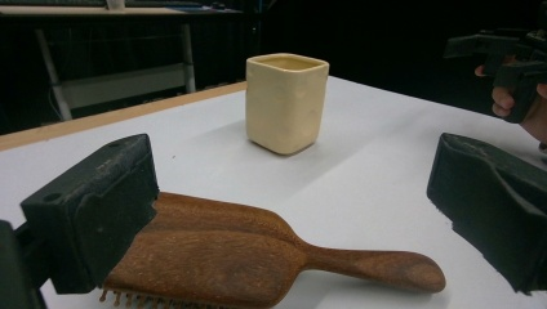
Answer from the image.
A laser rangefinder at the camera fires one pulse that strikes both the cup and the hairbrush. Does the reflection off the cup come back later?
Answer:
yes
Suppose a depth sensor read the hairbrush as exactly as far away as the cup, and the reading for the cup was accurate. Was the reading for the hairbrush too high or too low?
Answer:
too high
